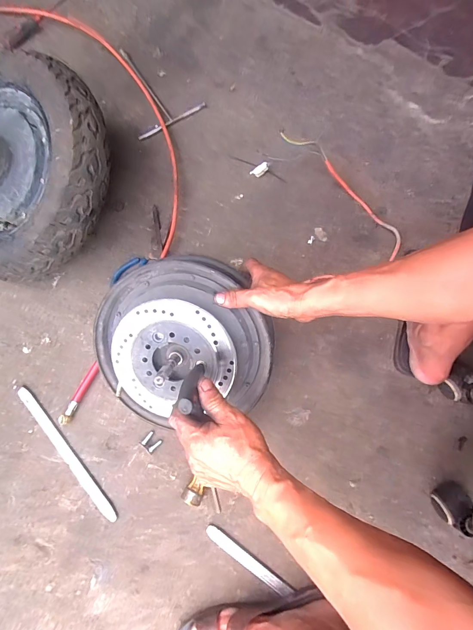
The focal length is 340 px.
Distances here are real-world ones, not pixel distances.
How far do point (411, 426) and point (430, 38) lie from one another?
794 mm

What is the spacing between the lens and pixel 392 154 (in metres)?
0.684

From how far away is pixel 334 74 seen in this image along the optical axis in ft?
2.398

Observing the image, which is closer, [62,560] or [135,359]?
[135,359]

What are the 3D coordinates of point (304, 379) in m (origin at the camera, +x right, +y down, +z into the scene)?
(0.120, 0.114, 0.597)

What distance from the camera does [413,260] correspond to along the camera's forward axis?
32.1 cm

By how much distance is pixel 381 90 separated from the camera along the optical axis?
712 millimetres

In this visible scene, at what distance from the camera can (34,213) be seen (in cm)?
54.4

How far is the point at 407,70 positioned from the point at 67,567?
1.123 metres

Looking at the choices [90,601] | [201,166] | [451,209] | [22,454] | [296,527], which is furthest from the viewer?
[201,166]

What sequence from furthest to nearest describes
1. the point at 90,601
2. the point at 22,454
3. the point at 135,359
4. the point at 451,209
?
the point at 451,209 > the point at 22,454 > the point at 90,601 > the point at 135,359

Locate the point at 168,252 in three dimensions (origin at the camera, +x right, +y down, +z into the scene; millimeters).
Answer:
(-140, -128, 692)

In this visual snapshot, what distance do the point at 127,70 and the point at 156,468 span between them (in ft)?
2.869

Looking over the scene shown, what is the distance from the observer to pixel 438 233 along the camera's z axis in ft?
2.170

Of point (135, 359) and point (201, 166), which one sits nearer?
point (135, 359)

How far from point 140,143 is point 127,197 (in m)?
0.142

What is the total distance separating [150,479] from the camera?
1.868 ft

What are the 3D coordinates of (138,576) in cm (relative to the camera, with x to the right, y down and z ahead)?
(-15.4, 41.1, 53.1)

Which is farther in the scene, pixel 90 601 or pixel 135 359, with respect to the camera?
pixel 90 601

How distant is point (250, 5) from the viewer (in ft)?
2.589

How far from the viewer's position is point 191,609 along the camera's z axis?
1.685ft

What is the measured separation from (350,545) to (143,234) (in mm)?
620

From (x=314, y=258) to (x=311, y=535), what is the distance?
0.490 meters
